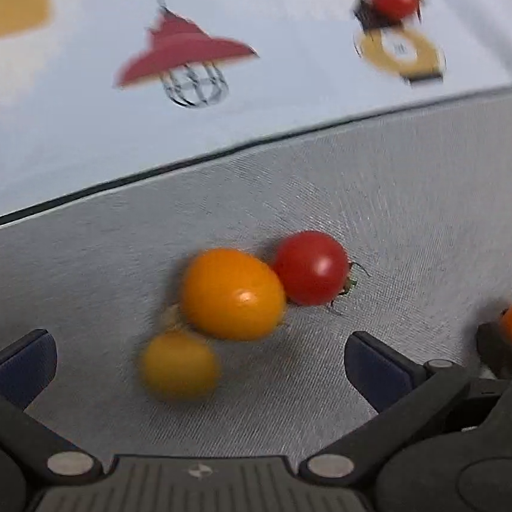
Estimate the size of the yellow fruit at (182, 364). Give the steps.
Physical span ≈ 3.1 cm
Edge pixels: (139, 364), (219, 364)
Span in pixels = 219 - 139 = 80 px
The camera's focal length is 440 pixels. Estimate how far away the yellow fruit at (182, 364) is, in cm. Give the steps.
Distance = focal length × physical span / span in pixels = 440 × 3.1 / 80 = 17.1 cm
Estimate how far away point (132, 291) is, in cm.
18.8
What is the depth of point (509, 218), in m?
0.201
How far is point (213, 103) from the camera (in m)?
0.228
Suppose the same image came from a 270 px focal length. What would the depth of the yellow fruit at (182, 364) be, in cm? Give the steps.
Distance = focal length × physical span / span in pixels = 270 × 3.1 / 80 = 10.5 cm
